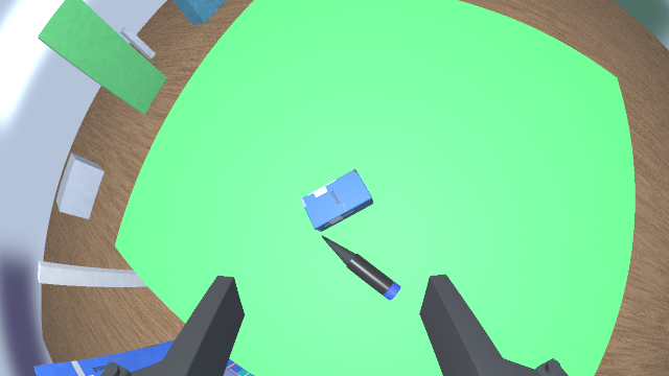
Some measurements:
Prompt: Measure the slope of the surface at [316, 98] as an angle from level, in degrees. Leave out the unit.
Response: 0

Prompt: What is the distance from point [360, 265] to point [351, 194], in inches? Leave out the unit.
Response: 3

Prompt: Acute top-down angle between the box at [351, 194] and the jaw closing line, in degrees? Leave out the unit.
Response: 26

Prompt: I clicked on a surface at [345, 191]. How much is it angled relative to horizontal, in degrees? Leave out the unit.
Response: 0

